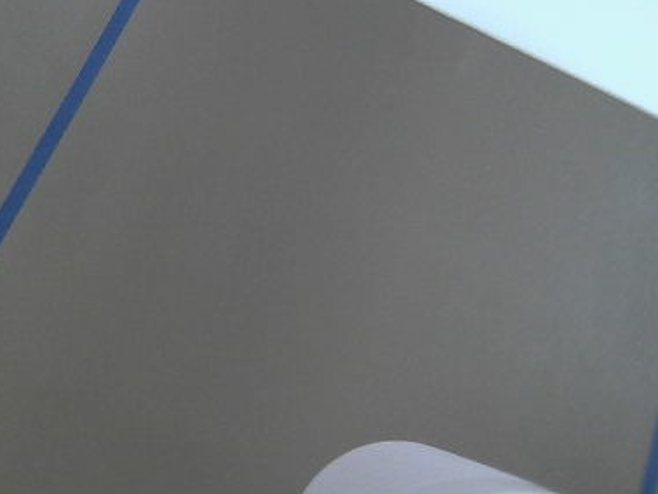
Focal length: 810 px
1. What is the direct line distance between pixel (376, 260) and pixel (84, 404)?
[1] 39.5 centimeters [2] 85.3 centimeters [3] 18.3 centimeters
3
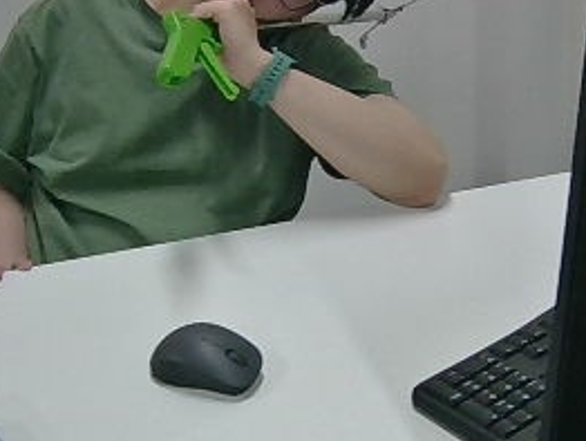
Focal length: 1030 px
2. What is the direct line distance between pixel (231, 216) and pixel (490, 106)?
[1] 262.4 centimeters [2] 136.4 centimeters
2
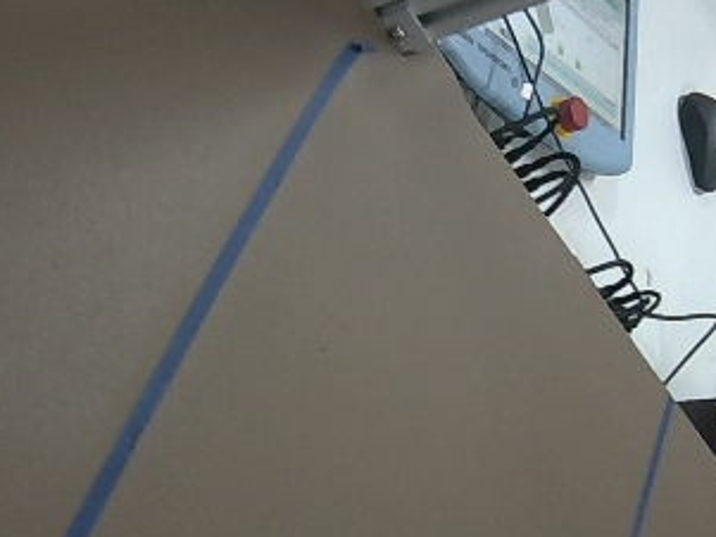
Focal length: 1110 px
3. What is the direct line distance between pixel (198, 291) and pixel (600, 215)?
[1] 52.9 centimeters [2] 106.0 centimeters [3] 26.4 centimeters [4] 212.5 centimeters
1
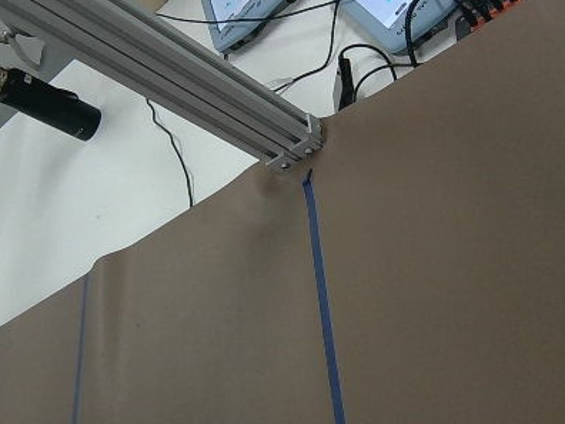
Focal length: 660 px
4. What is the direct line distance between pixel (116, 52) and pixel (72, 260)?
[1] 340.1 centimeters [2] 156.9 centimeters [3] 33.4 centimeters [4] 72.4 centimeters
4
